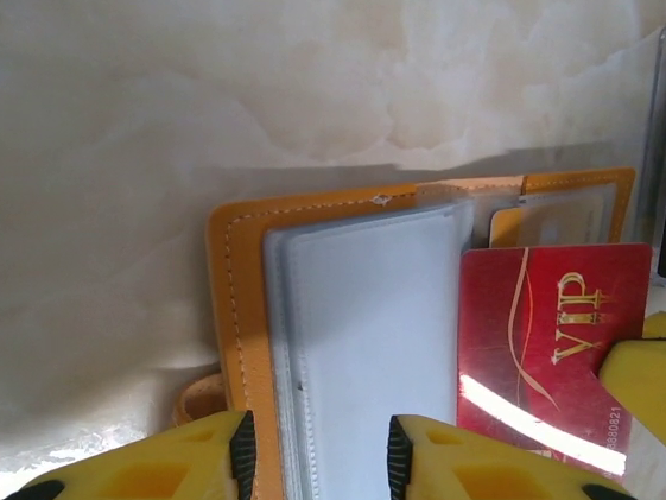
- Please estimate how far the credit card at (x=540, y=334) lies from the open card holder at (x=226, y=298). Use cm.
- 9.7 cm
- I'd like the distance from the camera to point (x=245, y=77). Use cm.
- 10.2 cm
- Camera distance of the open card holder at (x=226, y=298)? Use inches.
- 3.9 in
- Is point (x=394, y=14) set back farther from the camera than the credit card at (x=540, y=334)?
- no
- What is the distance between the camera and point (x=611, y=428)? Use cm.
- 14.6 cm
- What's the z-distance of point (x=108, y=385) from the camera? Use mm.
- 99 mm
